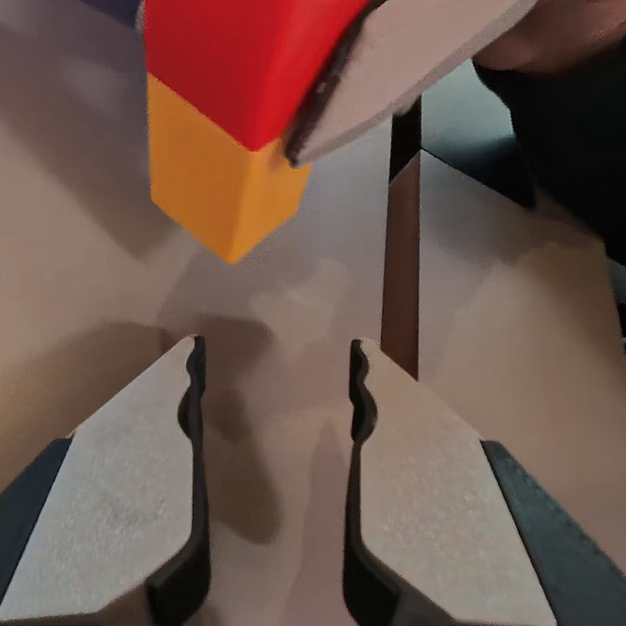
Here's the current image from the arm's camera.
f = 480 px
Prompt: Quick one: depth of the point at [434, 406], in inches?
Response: 4.0in

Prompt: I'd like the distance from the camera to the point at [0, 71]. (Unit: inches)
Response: 7.2in

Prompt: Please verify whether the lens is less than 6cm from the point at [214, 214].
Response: no

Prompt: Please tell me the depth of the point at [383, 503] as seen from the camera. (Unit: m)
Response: 0.076m

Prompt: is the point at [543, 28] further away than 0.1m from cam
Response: yes

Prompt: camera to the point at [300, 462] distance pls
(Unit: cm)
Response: 16.6cm

